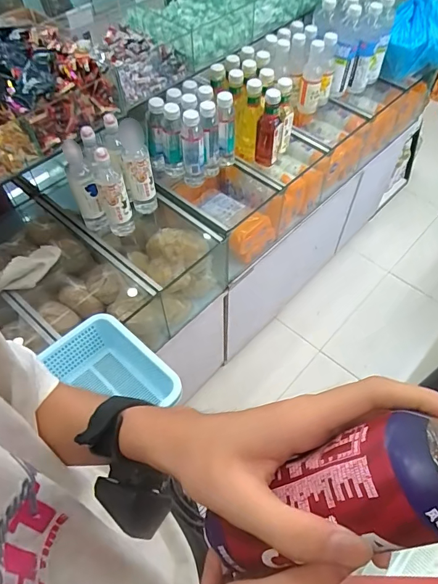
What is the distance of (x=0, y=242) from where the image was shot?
1.14 meters

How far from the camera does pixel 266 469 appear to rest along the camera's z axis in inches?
7.86

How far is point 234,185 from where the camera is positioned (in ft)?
4.21

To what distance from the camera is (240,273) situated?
4.172 ft

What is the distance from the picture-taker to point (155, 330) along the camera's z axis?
108.9 centimetres

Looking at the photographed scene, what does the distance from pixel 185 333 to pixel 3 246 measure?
0.55 metres

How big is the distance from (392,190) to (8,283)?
6.660 ft

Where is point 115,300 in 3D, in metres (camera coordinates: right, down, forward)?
(-0.267, 0.025, 1.067)

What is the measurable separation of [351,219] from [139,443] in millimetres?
1954

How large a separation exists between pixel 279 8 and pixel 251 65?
0.26 m

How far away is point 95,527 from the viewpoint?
30.8cm

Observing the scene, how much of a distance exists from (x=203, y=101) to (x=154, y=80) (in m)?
0.14

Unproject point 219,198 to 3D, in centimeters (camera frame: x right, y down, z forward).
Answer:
(0.3, -27.7, 125.7)

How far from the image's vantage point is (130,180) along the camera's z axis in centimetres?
105.7

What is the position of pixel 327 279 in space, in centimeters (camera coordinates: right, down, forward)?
(54.5, -6.0, 203.4)

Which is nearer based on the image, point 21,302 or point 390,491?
point 390,491

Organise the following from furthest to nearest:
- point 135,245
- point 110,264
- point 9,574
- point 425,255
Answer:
point 425,255 > point 135,245 > point 110,264 > point 9,574

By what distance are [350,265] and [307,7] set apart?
3.588 ft

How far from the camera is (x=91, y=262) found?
1110mm

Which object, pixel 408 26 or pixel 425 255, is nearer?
pixel 408 26

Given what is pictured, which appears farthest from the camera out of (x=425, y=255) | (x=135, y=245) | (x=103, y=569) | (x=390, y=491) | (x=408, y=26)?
(x=425, y=255)

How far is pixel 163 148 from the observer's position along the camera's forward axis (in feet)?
3.77

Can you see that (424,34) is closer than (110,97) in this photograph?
No
